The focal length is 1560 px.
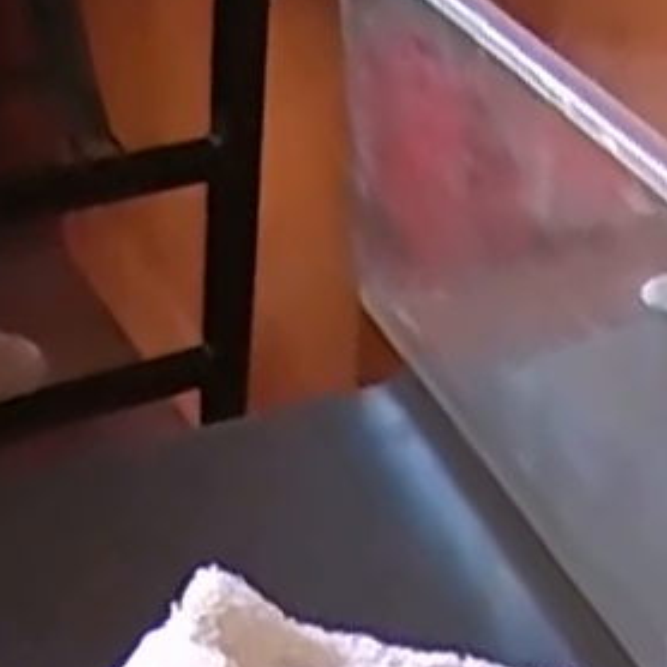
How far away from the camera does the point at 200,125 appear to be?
46.67 inches

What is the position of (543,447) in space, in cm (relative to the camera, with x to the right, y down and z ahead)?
(5.5, 3.0, 42.1)

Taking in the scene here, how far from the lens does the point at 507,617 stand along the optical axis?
44.6 centimetres

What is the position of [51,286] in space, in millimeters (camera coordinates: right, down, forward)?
(-324, -54, 1782)

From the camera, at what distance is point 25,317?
176.9 cm

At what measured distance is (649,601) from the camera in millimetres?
403

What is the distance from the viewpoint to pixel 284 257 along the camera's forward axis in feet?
3.98

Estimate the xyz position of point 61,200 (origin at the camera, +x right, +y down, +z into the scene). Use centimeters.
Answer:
(-20.1, -9.8, 114.3)

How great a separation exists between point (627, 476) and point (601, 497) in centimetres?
1.3

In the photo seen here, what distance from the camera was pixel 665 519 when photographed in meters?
0.42

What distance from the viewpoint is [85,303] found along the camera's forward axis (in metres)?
1.79

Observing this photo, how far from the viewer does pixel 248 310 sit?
1215 millimetres

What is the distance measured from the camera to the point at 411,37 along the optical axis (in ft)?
1.40
